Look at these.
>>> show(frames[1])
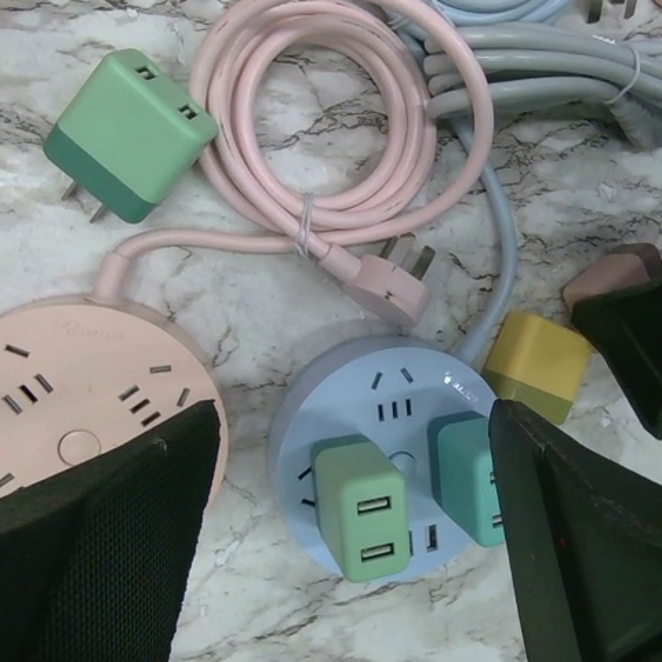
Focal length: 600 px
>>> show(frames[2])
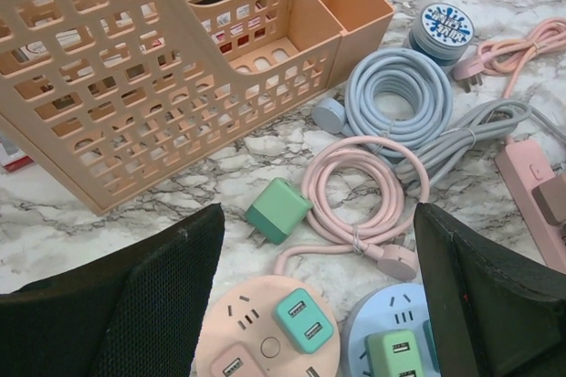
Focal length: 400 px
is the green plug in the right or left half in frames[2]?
Right.
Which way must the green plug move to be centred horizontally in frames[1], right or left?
Right.
